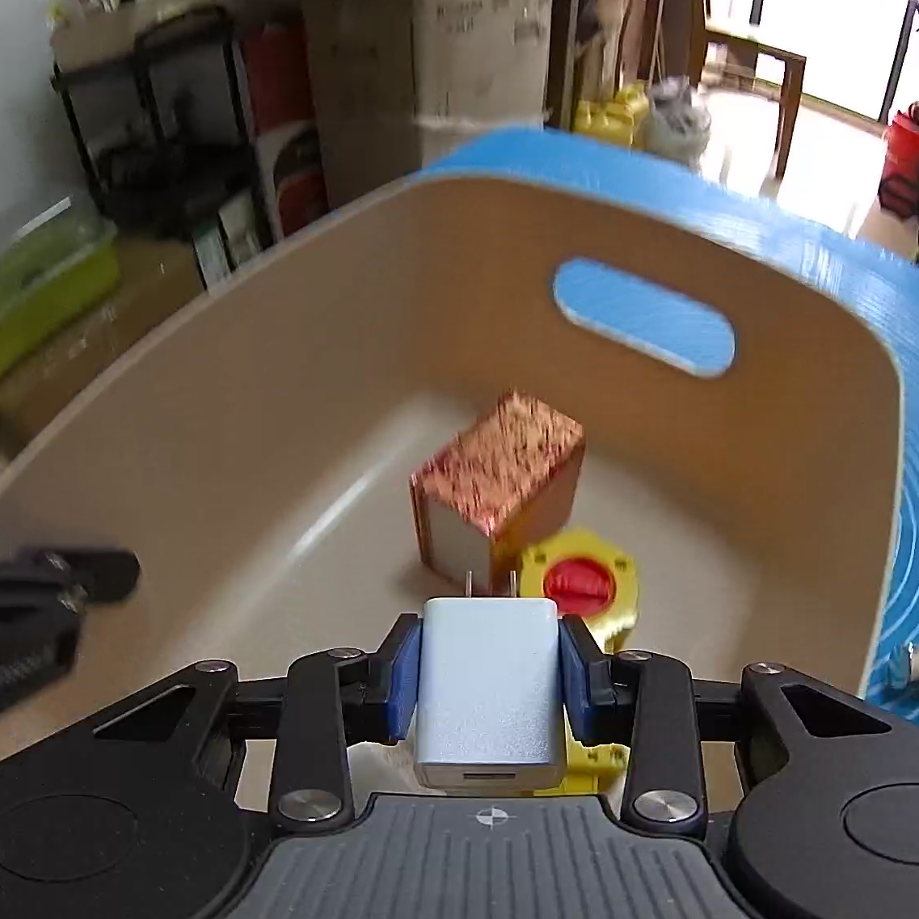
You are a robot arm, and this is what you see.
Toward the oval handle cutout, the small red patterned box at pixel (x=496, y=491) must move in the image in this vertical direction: up.
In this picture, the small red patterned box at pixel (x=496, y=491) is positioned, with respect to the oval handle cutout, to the left.
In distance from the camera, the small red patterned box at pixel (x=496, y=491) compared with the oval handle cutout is closer.
